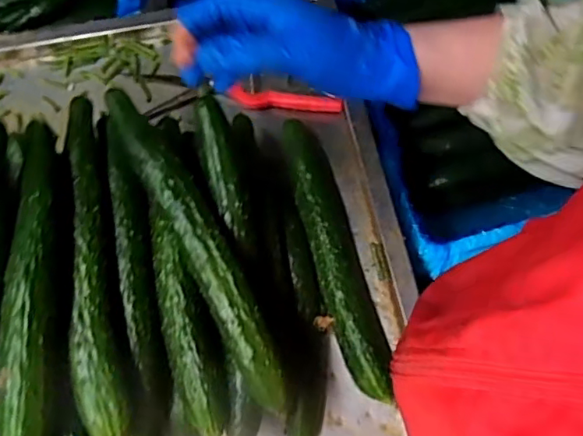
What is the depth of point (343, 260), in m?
0.491
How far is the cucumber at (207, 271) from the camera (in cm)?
41.8
